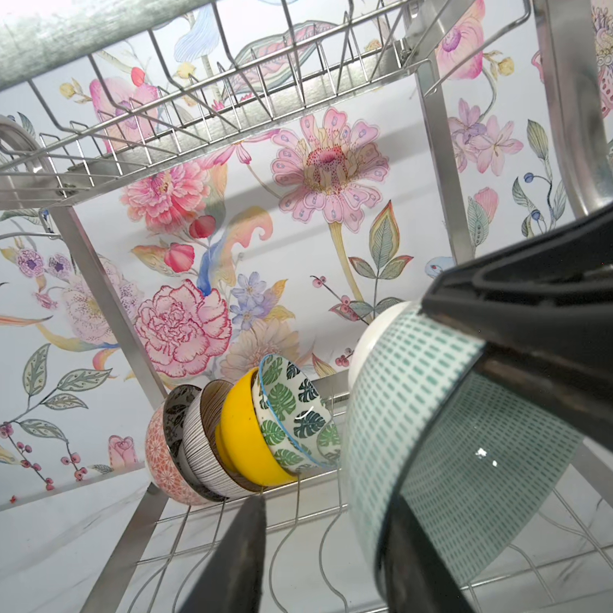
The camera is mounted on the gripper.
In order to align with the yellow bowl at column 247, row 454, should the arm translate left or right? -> Left
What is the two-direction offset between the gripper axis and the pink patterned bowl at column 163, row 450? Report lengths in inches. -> 5.5 in to the left, 6.3 in down
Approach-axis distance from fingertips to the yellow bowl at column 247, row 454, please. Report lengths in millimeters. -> 167 mm
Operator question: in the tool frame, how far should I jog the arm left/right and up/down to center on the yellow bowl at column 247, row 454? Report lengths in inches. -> 2.6 in to the left, 6.3 in down
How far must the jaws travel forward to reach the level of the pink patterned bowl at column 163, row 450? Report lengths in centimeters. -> 17.3 cm
